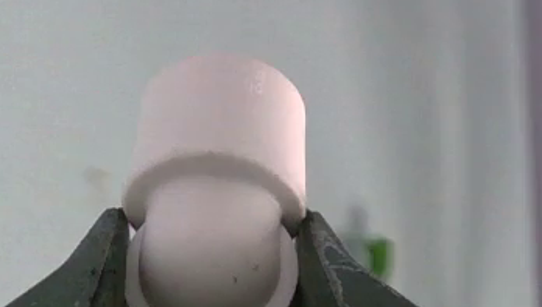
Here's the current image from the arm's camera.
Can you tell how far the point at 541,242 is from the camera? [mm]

About 863 mm.

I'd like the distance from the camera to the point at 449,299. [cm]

About 62.2 cm.

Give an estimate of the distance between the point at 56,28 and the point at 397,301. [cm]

Roughly 26.1 cm in a straight line.

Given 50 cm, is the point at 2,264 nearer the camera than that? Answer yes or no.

yes

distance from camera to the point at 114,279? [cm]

Roughly 10.6 cm from the viewpoint.

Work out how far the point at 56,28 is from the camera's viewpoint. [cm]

Its depth is about 31.4 cm.

